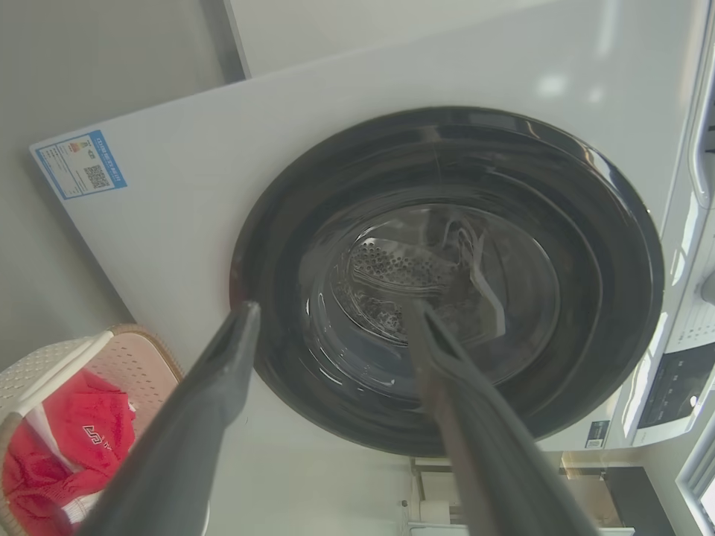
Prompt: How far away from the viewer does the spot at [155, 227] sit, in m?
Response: 0.465 m.

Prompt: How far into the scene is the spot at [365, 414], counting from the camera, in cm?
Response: 51.4 cm.

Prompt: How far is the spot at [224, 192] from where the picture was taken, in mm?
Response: 424 mm.

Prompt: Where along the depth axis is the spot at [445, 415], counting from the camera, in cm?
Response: 7.7 cm.

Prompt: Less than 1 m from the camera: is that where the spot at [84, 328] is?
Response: Yes.

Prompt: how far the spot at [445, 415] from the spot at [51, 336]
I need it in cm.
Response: 57.6 cm.

